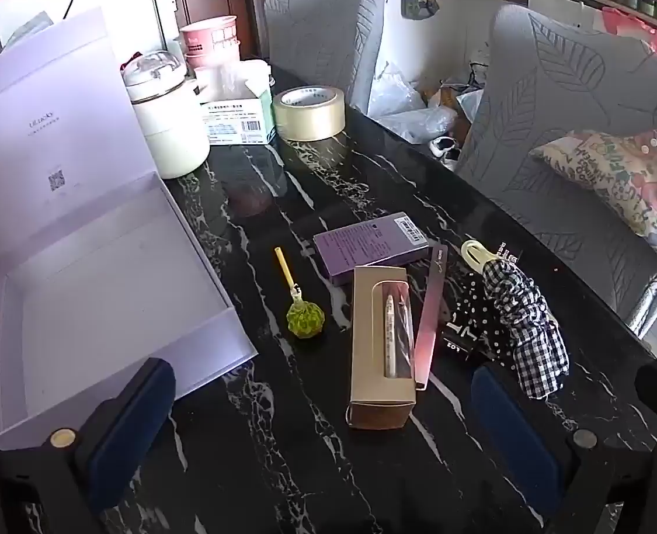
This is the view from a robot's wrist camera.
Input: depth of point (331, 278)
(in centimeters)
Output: 29.2
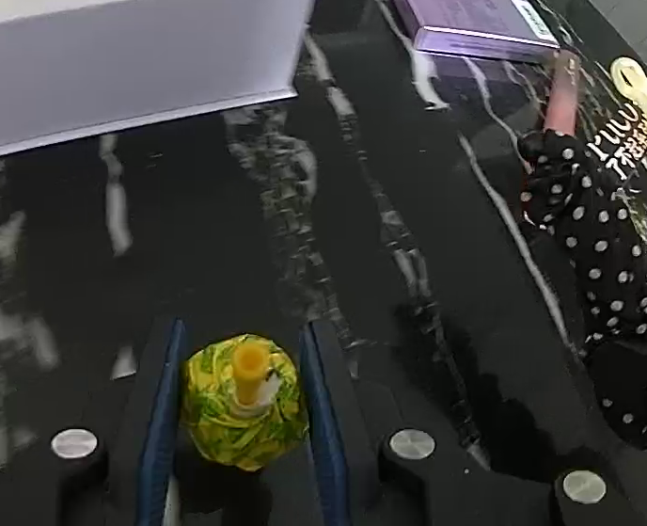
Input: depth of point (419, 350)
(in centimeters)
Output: 18.9
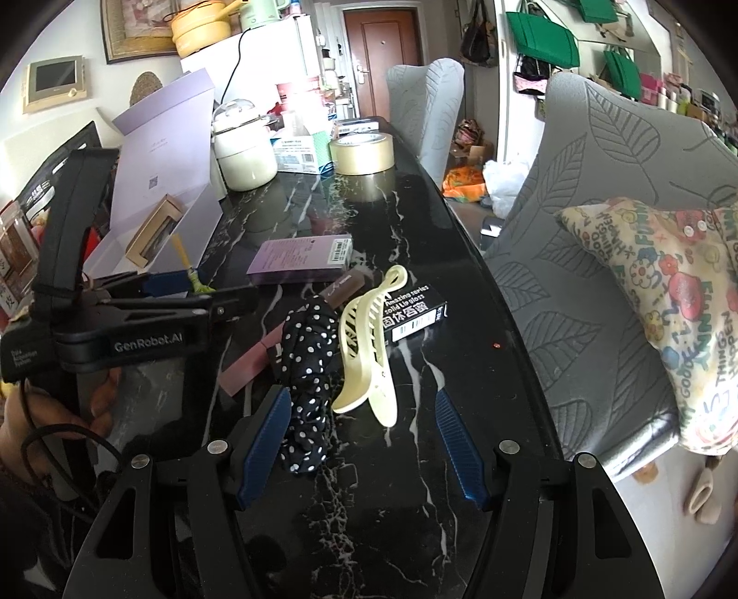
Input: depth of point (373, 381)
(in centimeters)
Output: 13.5
